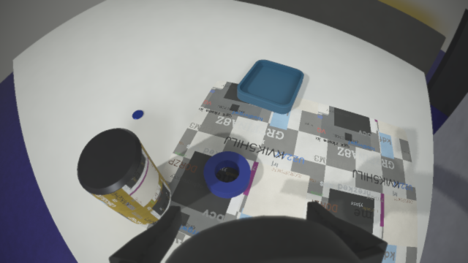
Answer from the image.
(1) Side of the roll of tape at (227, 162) with respect to the end effector: left or right?
Solution: left
(2) Find the offset of the can from the fingertip point, expressed in the gripper frame. (Unit: mm)
Solution: left by 100 mm, up by 22 mm, forward by 17 mm
(3) Is the tray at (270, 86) less than 480 mm away from the gripper tips or not? Write 1 for yes and 0 for no.
Solution: 1
